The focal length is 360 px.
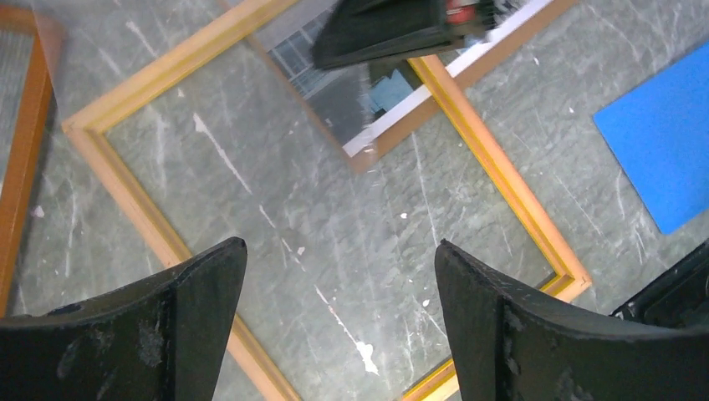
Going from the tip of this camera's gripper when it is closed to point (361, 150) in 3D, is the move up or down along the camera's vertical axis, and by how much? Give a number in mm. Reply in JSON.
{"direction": "up", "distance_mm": 71}

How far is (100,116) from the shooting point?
33.9cm

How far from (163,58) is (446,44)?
281 millimetres

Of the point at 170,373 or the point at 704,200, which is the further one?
the point at 704,200

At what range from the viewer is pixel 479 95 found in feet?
1.280

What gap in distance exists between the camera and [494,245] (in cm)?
38.9

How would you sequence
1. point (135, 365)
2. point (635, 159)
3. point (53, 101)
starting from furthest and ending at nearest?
point (635, 159) > point (53, 101) > point (135, 365)

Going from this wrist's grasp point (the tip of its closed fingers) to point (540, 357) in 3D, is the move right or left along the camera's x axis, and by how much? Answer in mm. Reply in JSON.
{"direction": "right", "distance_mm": 40}

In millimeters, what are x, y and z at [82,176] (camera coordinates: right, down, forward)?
(-269, -26, 354)

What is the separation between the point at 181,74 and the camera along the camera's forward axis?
13.93 inches

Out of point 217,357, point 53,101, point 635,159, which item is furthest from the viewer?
point 635,159

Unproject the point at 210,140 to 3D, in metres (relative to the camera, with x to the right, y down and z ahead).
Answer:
(-0.145, -0.063, 0.365)

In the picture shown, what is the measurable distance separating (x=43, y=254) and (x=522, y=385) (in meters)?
0.438

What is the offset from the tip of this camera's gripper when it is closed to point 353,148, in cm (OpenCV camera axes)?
(0.6, -7.3, 22.2)

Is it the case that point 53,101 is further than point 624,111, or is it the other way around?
point 624,111

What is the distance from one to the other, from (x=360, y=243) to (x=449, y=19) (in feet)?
0.833

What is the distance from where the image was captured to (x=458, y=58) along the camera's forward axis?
0.383m

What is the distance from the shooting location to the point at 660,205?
1.324 ft

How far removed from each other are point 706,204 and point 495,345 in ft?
1.605

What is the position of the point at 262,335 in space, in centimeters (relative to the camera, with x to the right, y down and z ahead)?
(-9.3, 13.5, 36.7)

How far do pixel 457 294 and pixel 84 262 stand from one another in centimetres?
38.3

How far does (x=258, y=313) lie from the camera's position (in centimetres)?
36.7

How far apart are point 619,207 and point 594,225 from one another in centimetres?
3.7

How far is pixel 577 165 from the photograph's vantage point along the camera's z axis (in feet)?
1.307

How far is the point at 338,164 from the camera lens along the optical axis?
0.376 m

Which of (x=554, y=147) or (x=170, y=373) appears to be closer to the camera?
(x=170, y=373)

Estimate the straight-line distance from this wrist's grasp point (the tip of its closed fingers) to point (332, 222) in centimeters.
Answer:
22.6
